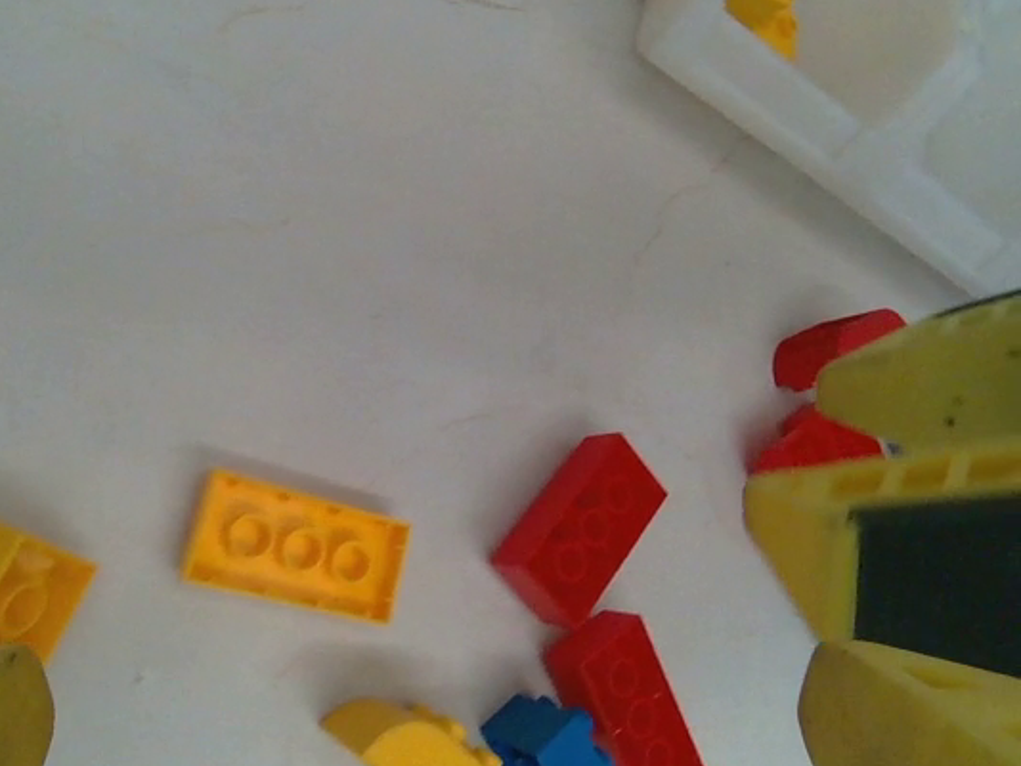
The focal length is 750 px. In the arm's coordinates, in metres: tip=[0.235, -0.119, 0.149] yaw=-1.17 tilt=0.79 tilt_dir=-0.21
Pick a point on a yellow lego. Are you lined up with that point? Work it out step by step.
Yellow lego: pixel (266, 539)
Spot straight below the gripper: (180, 604)
Gap right in the picture ≈ 0.020 m
Gap up in the picture ≈ 0.017 m
Picture right, in the arm's axes = (cos(yaw), sin(yaw)) = (cos(-1.17), sin(-1.17)) = (0.390, -0.921)
Picture up, in the arm's axes = (-sin(yaw), cos(yaw)) = (0.921, 0.390)
Move = gap right * picture right + gap up * picture up = 0.020 * (0.390, -0.921) + 0.017 * (0.921, 0.390) = (0.023, -0.012) m
Goal = tip + move = (0.235, -0.119) + (0.023, -0.012) = (0.258, -0.131) m
Length of the move = sqrt(0.023^2 + (-0.012)^2) = 0.026 m
Lined up (within 0.02 m)? 0.026 >= 0.02, so no
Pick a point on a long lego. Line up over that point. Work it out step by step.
Long lego: pixel (412, 747)
Spot straight below the gripper: (180, 604)
Gap right in the picture ≈ 0.055 m
Gap up in the picture ≈ -0.039 m
Picture right, in the arm's axes = (cos(yaw), sin(yaw)) = (cos(-1.17), sin(-1.17)) = (0.390, -0.921)
Picture up, in the arm's axes = (-sin(yaw), cos(yaw)) = (0.921, 0.390)
Move = gap right * picture right + gap up * picture up = 0.055 * (0.390, -0.921) + (-0.039) * (0.921, 0.390) = (-0.014, -0.066) m
Goal = tip + move = (0.235, -0.119) + (-0.014, -0.066) = (0.221, -0.185) m
Length of the move = sqrt((-0.014)^2 + (-0.066)^2) = 0.067 m
Lined up already (within 0.02 m)? 0.067 >= 0.02, so no
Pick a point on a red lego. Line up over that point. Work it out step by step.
Red lego: pixel (582, 528)
Spot straight below the gripper: (180, 604)
Gap right in the picture ≈ 0.127 m
Gap up in the picture ≈ 0.020 m
Picture right, in the arm's axes = (cos(yaw), sin(yaw)) = (cos(-1.17), sin(-1.17)) = (0.390, -0.921)
Picture up, in the arm's axes = (-sin(yaw), cos(yaw)) = (0.921, 0.390)
Move = gap right * picture right + gap up * picture up = 0.127 * (0.390, -0.921) + 0.020 * (0.921, 0.390) = (0.068, -0.109) m
Goal = tip + move = (0.235, -0.119) + (0.068, -0.109) = (0.303, -0.228) m
Length of the move = sqrt(0.068^2 + (-0.109)^2) = 0.128 m
Lined up already (within 0.02 m)? 0.128 >= 0.02, so no
